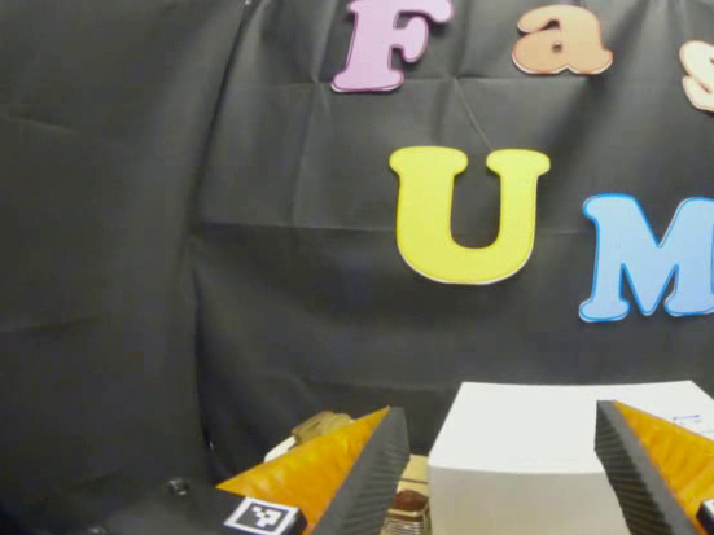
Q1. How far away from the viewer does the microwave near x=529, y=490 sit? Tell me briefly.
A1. Close to 38.9 cm.

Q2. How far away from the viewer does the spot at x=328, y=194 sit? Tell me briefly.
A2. Close to 91.5 cm.

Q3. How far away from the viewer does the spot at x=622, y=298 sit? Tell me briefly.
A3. Close to 73.5 cm.

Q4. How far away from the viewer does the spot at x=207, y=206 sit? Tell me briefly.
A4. Close to 96.6 cm.

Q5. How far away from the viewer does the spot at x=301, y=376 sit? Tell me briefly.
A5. Close to 92.9 cm.

